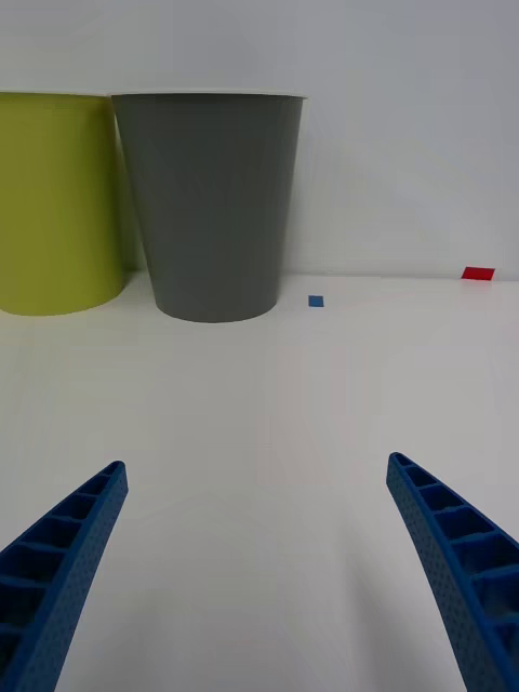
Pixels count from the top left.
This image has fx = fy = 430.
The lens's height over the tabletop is 0.204 m.
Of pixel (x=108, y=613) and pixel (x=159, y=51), pixel (x=159, y=51) is higher.
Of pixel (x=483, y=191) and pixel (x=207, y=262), pixel (x=483, y=191) is higher.
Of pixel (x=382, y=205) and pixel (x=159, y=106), pixel (x=382, y=205) is lower.
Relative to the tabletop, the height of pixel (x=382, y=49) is 0.285 m.
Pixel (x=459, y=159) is 0.166 m above the tabletop.
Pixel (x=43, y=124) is 0.201 m above the tabletop.
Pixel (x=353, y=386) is 0.000 m above the tabletop.
